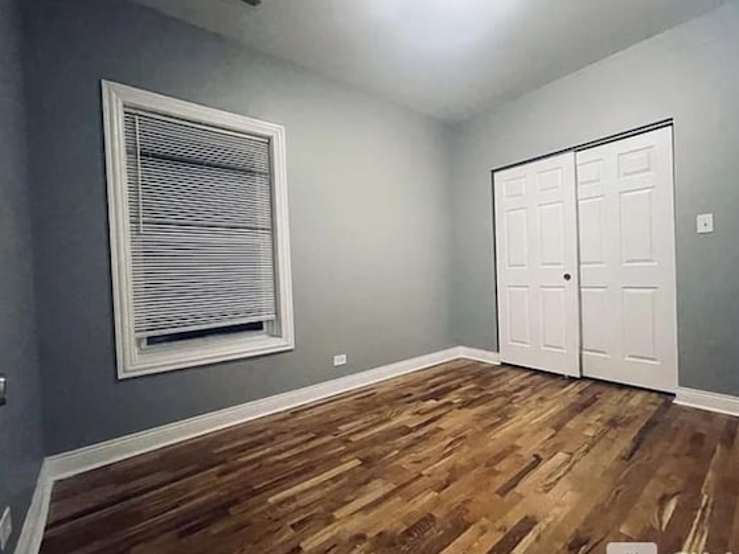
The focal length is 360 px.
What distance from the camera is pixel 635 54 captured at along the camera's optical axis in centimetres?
239

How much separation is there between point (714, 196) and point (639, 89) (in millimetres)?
926

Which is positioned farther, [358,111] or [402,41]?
[358,111]

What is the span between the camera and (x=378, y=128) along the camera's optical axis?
328 centimetres

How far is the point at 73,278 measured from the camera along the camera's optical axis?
199cm

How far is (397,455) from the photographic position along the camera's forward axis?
1.92 meters

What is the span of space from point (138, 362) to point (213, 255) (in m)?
0.77

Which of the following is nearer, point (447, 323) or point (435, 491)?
point (435, 491)

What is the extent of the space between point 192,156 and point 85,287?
0.99 metres

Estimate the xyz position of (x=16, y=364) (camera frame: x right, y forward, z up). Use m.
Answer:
(-1.42, 1.53, -0.35)

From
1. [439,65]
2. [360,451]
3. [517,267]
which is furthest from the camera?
[517,267]

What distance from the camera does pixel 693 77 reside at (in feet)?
7.14

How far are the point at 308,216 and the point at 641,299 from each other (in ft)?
8.71

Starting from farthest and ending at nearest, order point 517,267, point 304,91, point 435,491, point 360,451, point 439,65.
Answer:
point 517,267 → point 304,91 → point 360,451 → point 435,491 → point 439,65

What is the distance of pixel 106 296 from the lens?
81.7 inches

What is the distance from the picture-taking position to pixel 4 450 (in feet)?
4.31

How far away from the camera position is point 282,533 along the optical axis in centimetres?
140

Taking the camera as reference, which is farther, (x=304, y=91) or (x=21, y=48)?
(x=304, y=91)

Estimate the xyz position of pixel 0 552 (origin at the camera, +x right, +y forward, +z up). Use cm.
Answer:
(-112, 116, -84)

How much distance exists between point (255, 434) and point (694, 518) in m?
2.19

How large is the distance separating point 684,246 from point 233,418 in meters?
3.30

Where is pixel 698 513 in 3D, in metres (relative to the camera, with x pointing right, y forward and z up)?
(1.27, 1.31, -0.91)

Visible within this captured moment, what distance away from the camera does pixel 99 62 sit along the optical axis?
79.6 inches
